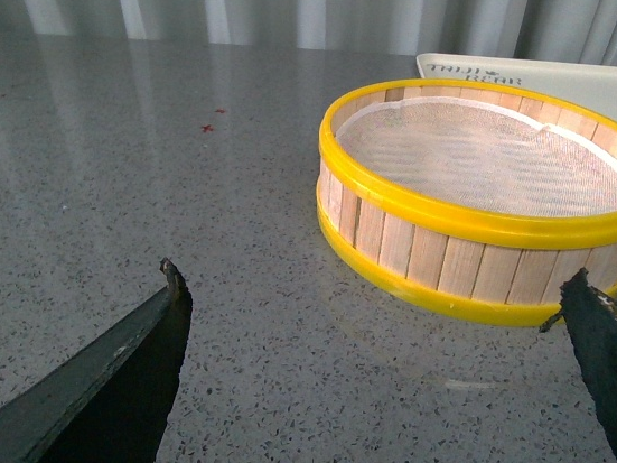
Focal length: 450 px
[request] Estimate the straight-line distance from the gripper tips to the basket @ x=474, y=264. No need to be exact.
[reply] approximately 0.13 m
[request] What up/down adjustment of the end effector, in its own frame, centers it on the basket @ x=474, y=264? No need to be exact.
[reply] down: 0.07 m
